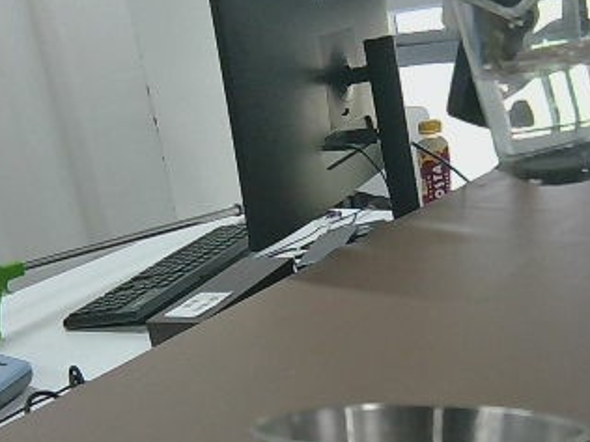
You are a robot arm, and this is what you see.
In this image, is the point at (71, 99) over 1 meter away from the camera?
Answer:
Yes.
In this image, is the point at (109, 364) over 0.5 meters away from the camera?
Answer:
Yes.
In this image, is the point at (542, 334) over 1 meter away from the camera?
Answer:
No.
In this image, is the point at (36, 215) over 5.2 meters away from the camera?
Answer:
No.
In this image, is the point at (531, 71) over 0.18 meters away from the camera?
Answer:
Yes.
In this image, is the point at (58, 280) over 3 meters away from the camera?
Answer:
No.
